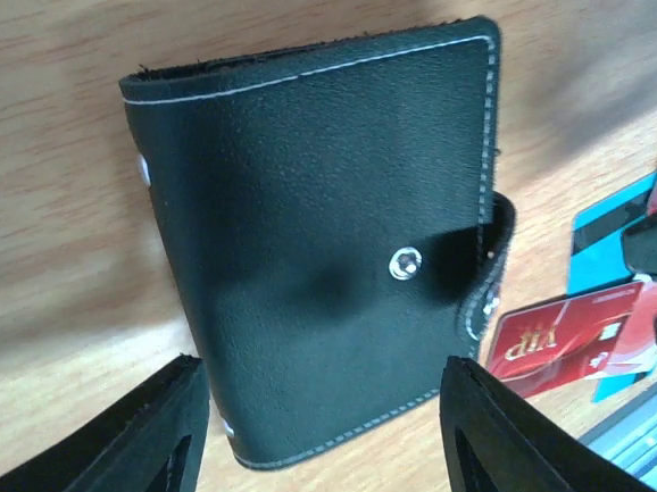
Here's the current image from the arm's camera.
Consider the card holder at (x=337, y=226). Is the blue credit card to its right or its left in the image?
right
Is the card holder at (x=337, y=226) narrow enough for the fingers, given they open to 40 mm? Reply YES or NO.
NO
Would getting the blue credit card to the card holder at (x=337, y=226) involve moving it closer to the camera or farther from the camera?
closer
